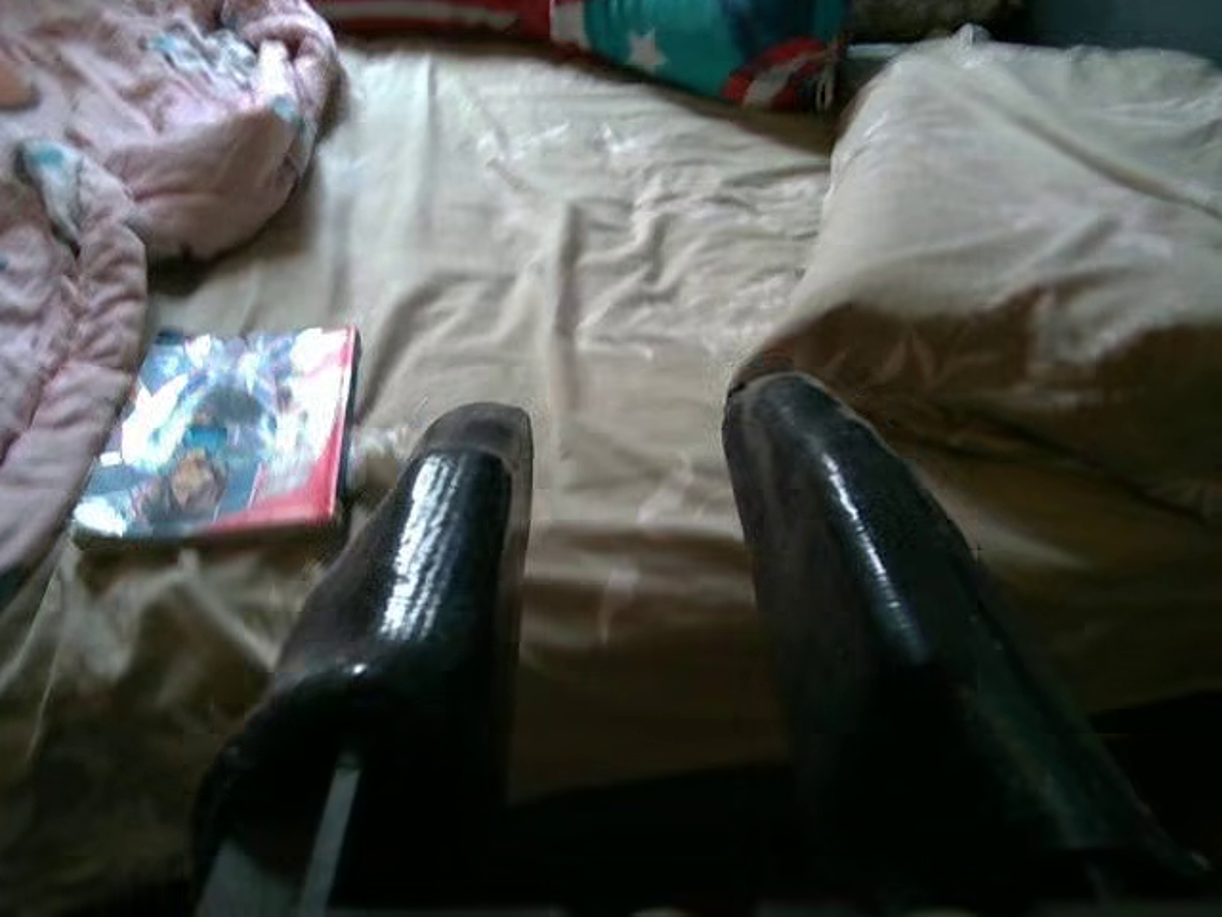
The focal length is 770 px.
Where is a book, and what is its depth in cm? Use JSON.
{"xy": [231, 436], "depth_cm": 53.5}
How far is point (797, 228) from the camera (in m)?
0.828
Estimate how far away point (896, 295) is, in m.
0.534
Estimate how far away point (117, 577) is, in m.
0.458
